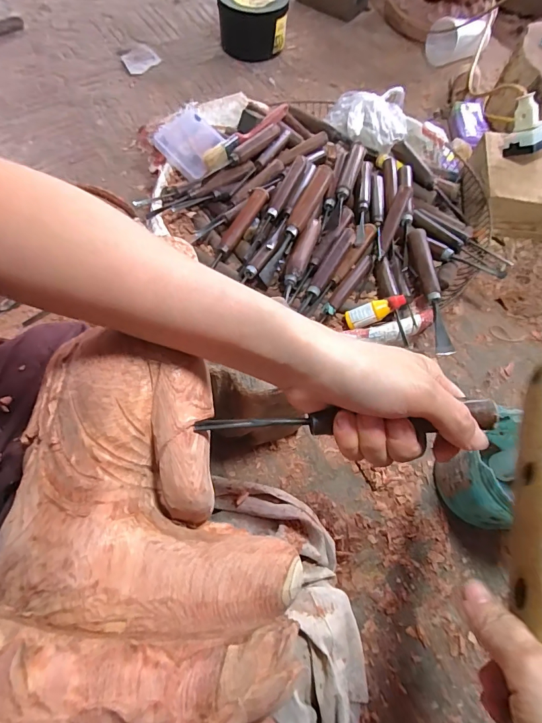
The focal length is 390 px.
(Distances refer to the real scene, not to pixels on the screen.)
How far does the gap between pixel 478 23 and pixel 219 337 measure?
0.988 meters

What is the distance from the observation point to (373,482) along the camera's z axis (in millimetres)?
438

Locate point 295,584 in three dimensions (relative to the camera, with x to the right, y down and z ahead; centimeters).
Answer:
(1.6, 14.9, 26.0)

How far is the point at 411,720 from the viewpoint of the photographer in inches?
14.01

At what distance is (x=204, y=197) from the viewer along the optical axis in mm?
556

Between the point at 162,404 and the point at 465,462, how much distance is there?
30.2 centimetres

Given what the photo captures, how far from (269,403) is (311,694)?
23.3 cm

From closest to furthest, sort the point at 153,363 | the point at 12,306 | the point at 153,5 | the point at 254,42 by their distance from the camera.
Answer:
the point at 153,363, the point at 12,306, the point at 254,42, the point at 153,5

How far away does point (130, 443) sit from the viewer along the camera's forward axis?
23.0 cm

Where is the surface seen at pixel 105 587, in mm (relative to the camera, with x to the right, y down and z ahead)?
(-83, 114, 196)

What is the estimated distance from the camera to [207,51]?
848 millimetres

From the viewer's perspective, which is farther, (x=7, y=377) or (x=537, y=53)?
(x=537, y=53)

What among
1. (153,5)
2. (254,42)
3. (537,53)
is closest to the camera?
(537,53)

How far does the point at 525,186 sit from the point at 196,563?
64.0cm

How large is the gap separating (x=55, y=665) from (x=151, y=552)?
0.191 ft

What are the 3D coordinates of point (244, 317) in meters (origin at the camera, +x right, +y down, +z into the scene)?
(-0.014, -0.023, 0.206)

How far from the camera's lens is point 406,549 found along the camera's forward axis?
1.373ft

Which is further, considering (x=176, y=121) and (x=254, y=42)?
(x=254, y=42)

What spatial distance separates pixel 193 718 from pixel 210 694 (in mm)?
11

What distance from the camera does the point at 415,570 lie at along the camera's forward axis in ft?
1.343

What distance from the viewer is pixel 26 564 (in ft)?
0.683

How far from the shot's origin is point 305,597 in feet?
1.071

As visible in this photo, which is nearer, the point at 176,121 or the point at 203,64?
the point at 176,121
